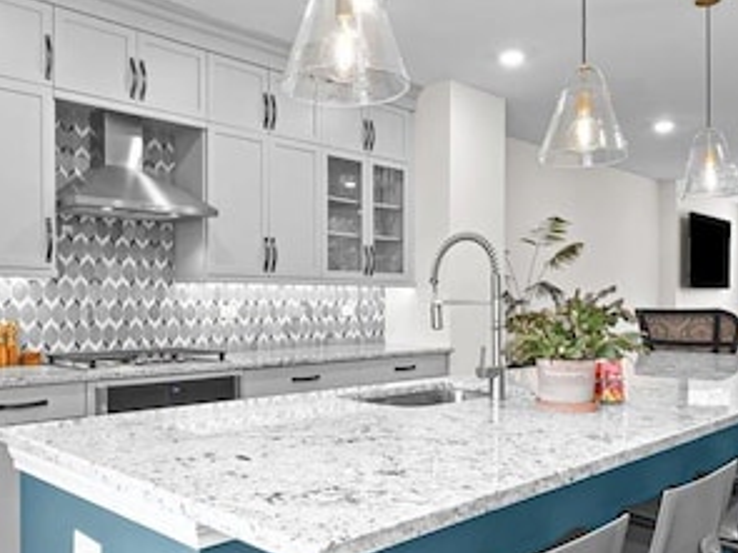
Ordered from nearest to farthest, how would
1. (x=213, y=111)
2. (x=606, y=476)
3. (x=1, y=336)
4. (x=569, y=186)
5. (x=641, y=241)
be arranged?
(x=606, y=476) < (x=1, y=336) < (x=213, y=111) < (x=569, y=186) < (x=641, y=241)

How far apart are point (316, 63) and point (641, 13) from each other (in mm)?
2788

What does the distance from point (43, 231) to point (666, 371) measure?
2.87m

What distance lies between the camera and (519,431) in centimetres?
182

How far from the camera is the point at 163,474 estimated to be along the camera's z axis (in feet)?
4.36

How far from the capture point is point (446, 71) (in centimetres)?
506

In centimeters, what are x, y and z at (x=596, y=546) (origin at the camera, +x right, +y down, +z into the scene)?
(37, 44, 124)

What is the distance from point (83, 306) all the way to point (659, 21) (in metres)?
3.42

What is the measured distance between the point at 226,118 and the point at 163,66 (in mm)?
439

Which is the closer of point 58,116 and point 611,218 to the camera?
point 58,116

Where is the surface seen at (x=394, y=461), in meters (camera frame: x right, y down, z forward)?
(0.05, 0.36, 1.48)

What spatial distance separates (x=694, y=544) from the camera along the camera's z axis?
1673mm

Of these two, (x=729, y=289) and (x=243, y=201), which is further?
(x=729, y=289)

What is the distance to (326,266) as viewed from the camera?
476cm

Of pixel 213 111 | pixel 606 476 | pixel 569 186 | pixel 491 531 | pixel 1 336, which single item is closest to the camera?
pixel 491 531

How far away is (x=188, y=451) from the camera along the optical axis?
1531 millimetres

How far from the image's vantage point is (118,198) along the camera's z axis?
360 centimetres

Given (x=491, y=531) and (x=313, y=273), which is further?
(x=313, y=273)

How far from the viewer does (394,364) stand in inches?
188

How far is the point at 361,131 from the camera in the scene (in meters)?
5.03

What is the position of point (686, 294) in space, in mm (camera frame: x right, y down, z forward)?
(4156, 246, 10104)

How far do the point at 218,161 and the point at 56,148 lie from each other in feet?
2.76

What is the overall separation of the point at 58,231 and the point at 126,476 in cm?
285
